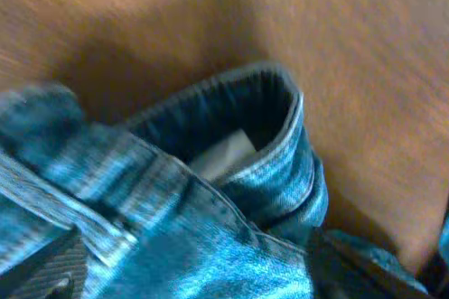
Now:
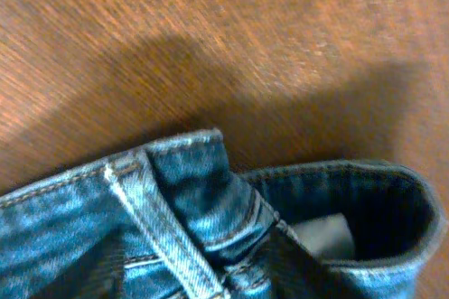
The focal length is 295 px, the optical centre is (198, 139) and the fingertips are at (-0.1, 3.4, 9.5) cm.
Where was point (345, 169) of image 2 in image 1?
[218, 86]
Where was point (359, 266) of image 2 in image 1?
[241, 168]
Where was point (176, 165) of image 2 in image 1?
[18, 124]
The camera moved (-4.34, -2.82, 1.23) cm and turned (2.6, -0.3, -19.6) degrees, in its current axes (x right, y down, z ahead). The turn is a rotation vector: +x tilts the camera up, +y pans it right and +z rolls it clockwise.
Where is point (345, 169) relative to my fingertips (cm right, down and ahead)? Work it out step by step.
In image 1: (218, 86)
Lens distortion: small
Without the rotation = (218, 86) rotated by (-2.6, 0.3, 19.6) degrees = (234, 109)
Shift in x = 234 − 345 = -111 px
Pixels from centre = 234 − 198 = 36 px
Depth = (focal length × move right − pixels from centre × move ahead) / shift = (295 × (-4.34) − 36 × 1.23) / (-111) = (-1280.3 − 44.28) / (-111) = -1324.58 / (-111) = 11.9 cm
Right of the camera = (x − centre x) × depth / focal length = (345 − 198) × 11.9 / 295 = 5.9 cm
Down from the camera = (y − centre y) × depth / focal length = (169 − 139) × 11.9 / 295 = 1.2 cm
From the fingertips = (right, down, depth) − fingertips = (5.9, 1.2, 11.9) − (-0.1, 3.4, 9.5) = (6.0, -2.2, 2.4) cm
Between the fingers? no
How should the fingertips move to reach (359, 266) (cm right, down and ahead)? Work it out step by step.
In image 1: (241, 168)
Lens distortion: small
Without the rotation = (241, 168) rotated by (-2.6, 0.3, 19.6) degrees = (228, 194)
Shift in x = 228 − 359 = -131 px
Pixels from centre = 228 − 198 = 30 px
Depth = (focal length × move right − pixels from centre × move ahead) / shift = (295 × (-4.34) − 30 × 1.23) / (-131) = (-1280.3 − 36.9) / (-131) = -1317.2 / (-131) = 10.1 cm
Right of the camera = (x − centre x) × depth / focal length = (359 − 198) × 10.1 / 295 = 5.5 cm
Down from the camera = (y − centre y) × depth / focal length = (266 − 139) × 10.1 / 295 = 4.3 cm
From the fingertips = (right, down, depth) − fingertips = (5.5, 4.3, 10.1) − (-0.1, 3.4, 9.5) = (5.6, 0.9, 0.6) cm
Between the fingers? no
